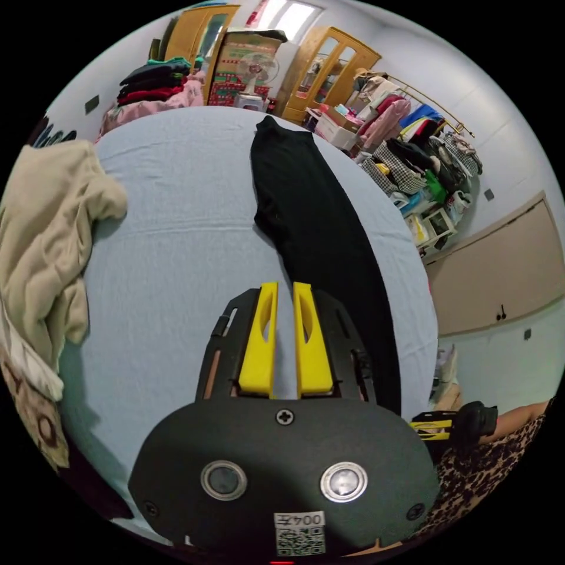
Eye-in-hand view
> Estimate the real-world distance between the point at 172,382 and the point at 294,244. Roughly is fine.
0.35 m.
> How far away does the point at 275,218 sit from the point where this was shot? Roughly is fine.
0.35 m.
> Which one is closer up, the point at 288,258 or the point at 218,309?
The point at 218,309.
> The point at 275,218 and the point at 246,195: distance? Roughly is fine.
0.10 m.
